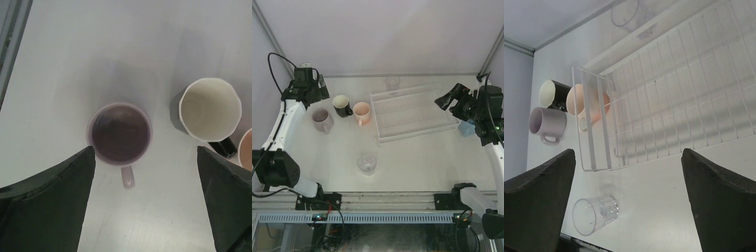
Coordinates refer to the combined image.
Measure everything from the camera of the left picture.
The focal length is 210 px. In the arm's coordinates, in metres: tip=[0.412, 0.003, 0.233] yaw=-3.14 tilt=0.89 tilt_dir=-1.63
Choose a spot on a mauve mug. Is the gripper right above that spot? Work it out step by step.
Mauve mug: pixel (119, 132)
Spot straight below the gripper: (137, 138)
Offset right in the picture ≈ -0.031 m
Offset up in the picture ≈ 0.010 m
Picture right, in the arm's axes = (cos(yaw), sin(yaw)) = (cos(-3.14), sin(-3.14)) = (-1.000, -0.002)
Picture up, in the arm's axes = (-sin(yaw), cos(yaw)) = (0.002, -1.000)
Move = offset right × picture right + offset up × picture up = -0.031 × (-1.000, -0.002) + 0.010 × (0.002, -1.000) = (0.031, -0.010) m
New position = tip + move = (0.412, 0.003) + (0.031, -0.010) = (0.443, -0.007) m
Distance to move = √(0.031² + (-0.010)²) = 0.033 m
Lined up (within 0.02 m)? 0.033 ≥ 0.02, so no
